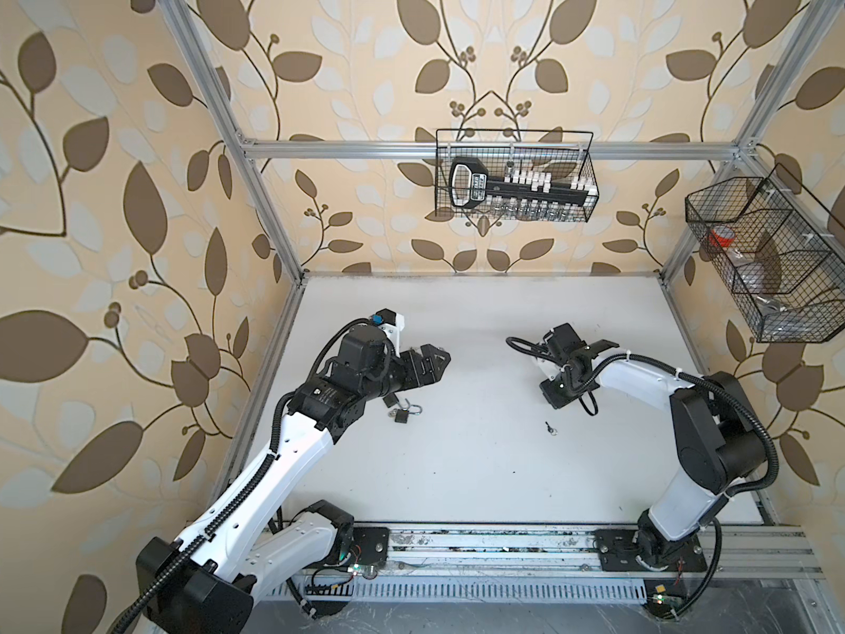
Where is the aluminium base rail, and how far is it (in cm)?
(460, 550), 76.1 cm
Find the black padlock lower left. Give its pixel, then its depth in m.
(401, 416), 0.925 m
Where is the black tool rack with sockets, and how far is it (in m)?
(525, 194), 0.845 m
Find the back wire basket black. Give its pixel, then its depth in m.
(481, 175), 0.840 m
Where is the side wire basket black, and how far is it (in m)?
(795, 275), 0.743 m
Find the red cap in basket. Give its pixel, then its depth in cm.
(720, 233), 89.1 cm
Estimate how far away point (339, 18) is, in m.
0.76
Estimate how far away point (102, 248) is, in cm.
59.6
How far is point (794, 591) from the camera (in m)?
0.72
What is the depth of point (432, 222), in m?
1.11
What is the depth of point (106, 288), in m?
0.61
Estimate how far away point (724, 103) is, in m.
0.86
